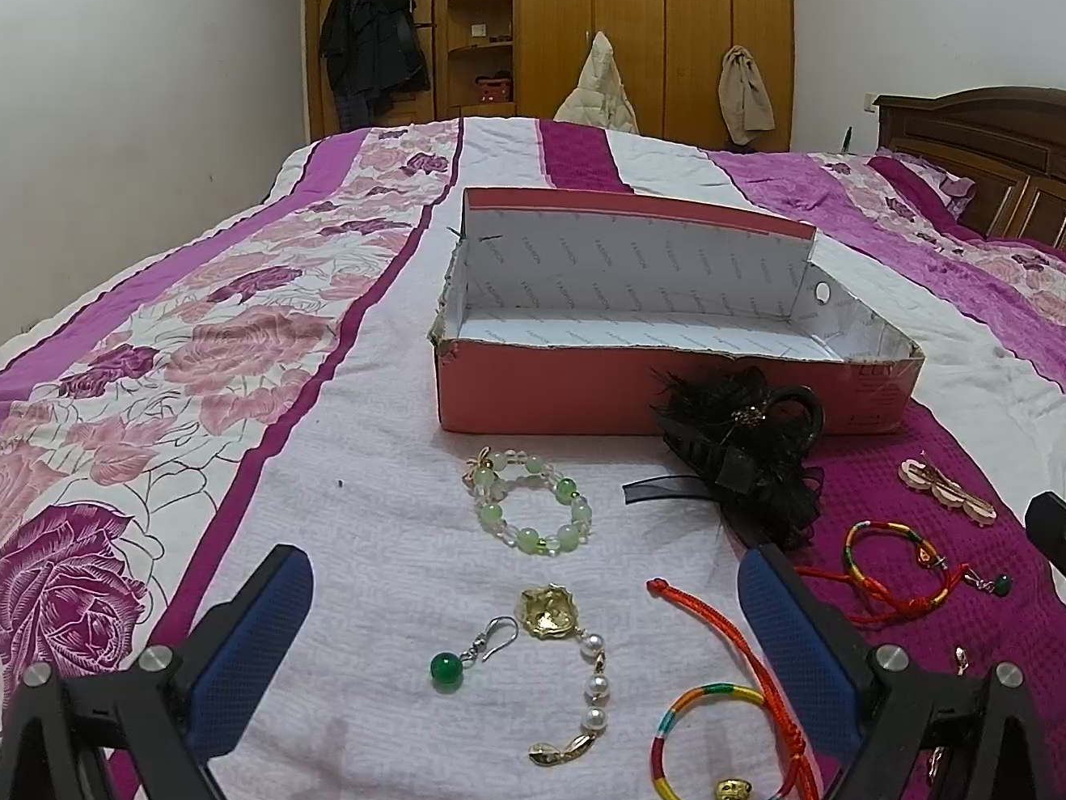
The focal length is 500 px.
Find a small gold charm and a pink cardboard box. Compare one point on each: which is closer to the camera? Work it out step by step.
Small gold charm: at (547, 611), depth ≈ 15.2 cm
Pink cardboard box: at (574, 297), depth ≈ 36.2 cm
Compare the depths: 15.2 < 36.2
Answer: small gold charm
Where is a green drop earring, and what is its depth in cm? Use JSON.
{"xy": [448, 666], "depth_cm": 13.2}
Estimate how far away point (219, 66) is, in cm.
161.3
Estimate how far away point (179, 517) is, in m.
0.175
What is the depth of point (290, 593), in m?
0.096
